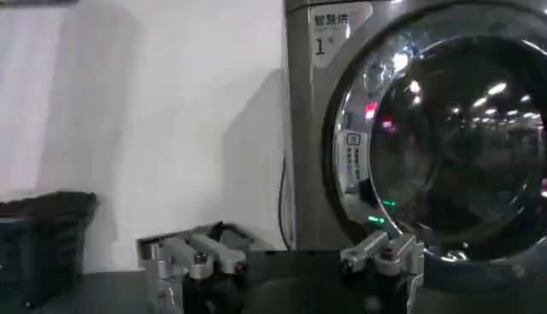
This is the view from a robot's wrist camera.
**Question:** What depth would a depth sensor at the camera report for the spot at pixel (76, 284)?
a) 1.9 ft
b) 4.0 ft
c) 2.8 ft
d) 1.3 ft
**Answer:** b

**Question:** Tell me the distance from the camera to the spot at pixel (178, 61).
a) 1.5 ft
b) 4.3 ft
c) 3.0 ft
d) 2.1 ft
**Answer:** b

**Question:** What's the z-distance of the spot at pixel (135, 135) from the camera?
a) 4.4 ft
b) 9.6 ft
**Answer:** a

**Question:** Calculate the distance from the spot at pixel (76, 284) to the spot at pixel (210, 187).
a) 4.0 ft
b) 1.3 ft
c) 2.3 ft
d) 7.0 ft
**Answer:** c

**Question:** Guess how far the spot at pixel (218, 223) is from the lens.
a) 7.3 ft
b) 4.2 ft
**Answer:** b

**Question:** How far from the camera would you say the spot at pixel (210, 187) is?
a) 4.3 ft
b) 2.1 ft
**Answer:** a

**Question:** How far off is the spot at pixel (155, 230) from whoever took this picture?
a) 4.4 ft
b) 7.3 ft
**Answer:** a

